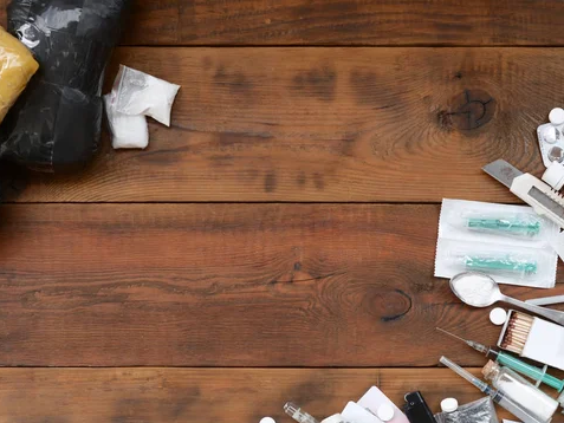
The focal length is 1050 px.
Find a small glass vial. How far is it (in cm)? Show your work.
Location: (520, 391)
Edge pixels: (484, 366), (552, 414)
Apparent span = √((552 - 484)² + (414 - 366)²) = 83 px
True span ≈ 7.2 cm
Depth = focal length · true span / apparent span = 1050 · 7.2 / 83 = 91.1 cm
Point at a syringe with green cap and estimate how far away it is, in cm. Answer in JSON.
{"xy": [513, 363], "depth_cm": 91.5}
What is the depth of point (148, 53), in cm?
92.8
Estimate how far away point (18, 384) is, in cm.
93.6
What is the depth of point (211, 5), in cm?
92.5
